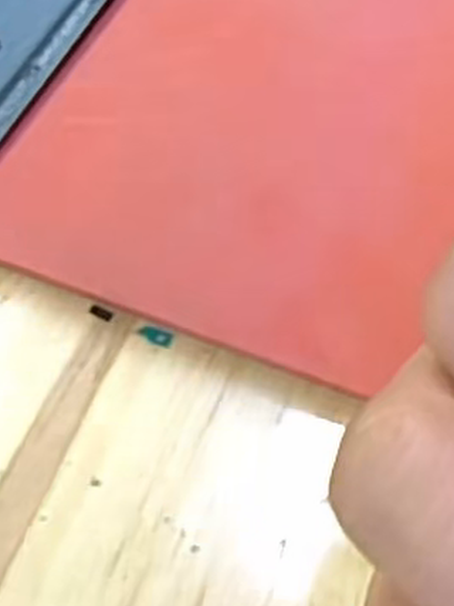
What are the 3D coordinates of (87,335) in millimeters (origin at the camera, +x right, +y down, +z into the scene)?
(-20, 5, 139)

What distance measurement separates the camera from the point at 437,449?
9.3cm

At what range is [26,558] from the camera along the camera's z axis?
0.409 feet

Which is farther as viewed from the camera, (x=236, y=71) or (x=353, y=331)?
(x=236, y=71)

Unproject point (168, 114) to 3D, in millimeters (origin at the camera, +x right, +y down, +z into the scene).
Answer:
(-9, -30, 149)

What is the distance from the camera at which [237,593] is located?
0.403 ft

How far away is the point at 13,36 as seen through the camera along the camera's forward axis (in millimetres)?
155

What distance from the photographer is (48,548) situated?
125 mm

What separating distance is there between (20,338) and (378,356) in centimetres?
5.1

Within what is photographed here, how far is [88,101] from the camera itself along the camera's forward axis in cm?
15.0

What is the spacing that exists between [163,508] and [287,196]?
1.89 inches

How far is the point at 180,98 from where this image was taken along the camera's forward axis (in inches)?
5.92

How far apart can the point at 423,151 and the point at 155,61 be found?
46mm

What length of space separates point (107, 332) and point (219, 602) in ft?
0.13

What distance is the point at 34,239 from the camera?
0.14 meters

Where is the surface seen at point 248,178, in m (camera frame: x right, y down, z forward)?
(0.003, -0.019, 0.144)

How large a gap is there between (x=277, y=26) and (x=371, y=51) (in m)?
0.02

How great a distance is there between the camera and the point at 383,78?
15.3 centimetres
